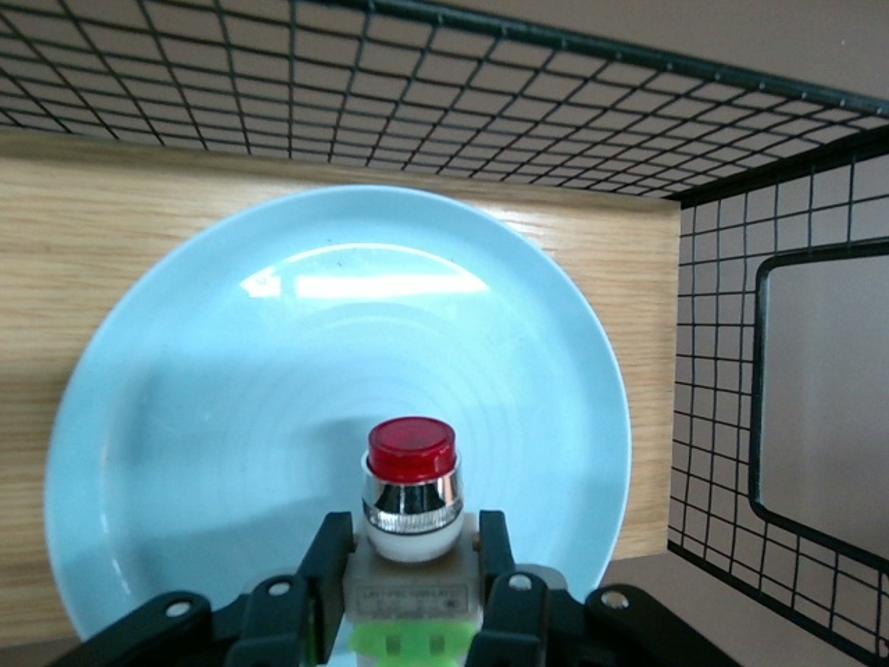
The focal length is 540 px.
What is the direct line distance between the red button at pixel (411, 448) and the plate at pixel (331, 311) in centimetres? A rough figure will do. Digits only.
7
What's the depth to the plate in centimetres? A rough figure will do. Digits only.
19
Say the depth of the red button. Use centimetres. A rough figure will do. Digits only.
14
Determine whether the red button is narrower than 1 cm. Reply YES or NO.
NO.
